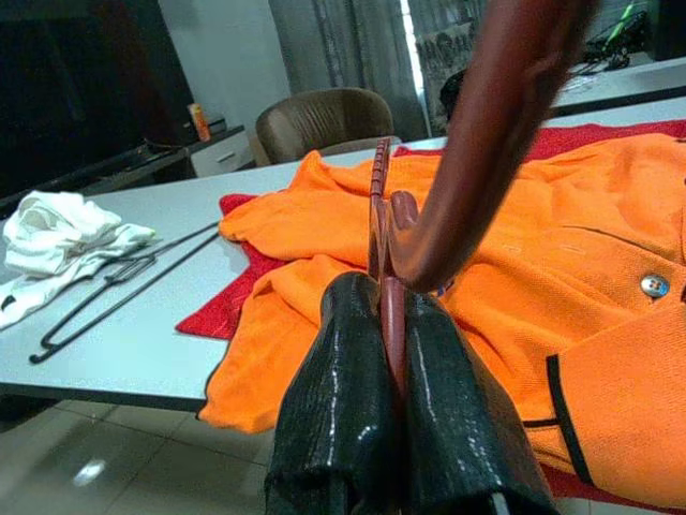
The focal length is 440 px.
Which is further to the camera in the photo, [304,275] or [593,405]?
[304,275]

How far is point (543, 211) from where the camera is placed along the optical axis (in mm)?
304

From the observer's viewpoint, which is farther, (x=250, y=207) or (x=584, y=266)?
(x=250, y=207)

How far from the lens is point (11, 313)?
56.9 centimetres

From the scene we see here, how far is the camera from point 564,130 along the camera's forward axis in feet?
2.104

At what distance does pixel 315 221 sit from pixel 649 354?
0.347 meters

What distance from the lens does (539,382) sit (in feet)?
0.695

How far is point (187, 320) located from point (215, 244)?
209 mm

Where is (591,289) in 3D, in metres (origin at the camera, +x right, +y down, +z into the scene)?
(0.129, 0.018, 0.228)

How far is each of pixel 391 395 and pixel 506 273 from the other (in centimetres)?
20.3

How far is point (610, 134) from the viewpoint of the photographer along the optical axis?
0.569 metres

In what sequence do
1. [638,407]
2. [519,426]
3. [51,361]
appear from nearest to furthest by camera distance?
[519,426]
[638,407]
[51,361]

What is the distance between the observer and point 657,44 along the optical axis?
3.406 ft

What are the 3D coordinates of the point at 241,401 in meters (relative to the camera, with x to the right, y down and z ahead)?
(-0.070, 0.098, 0.290)

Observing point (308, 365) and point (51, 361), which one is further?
point (51, 361)

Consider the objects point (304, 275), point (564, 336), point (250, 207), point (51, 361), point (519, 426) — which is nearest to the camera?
point (519, 426)

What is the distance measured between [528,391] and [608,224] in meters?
0.113

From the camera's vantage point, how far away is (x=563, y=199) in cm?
30.2

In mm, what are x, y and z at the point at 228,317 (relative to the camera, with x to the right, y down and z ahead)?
(-114, 60, 425)

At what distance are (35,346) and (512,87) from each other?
583 millimetres

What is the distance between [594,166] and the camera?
46.3cm

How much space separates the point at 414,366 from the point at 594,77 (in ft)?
3.932

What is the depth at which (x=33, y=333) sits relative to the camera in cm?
51.4
